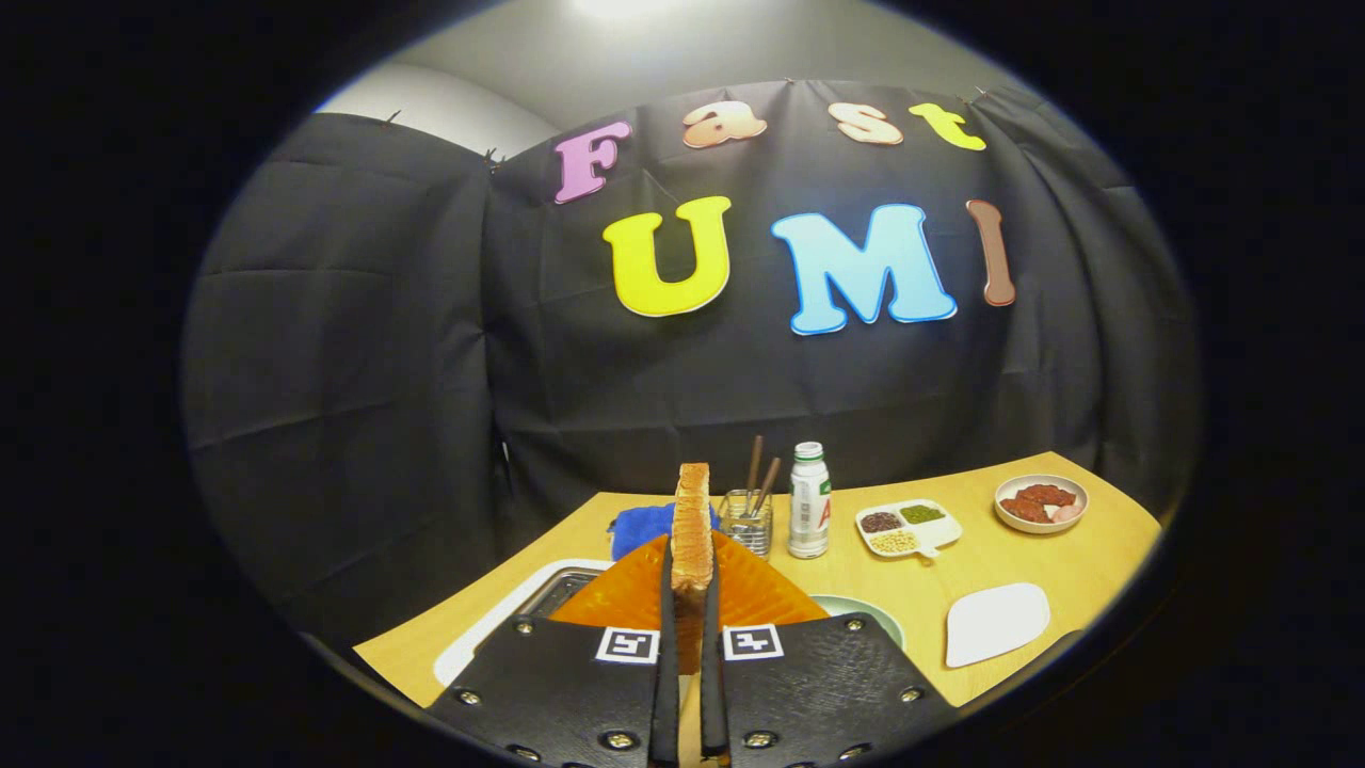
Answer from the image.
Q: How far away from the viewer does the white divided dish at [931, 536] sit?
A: 16.1 inches.
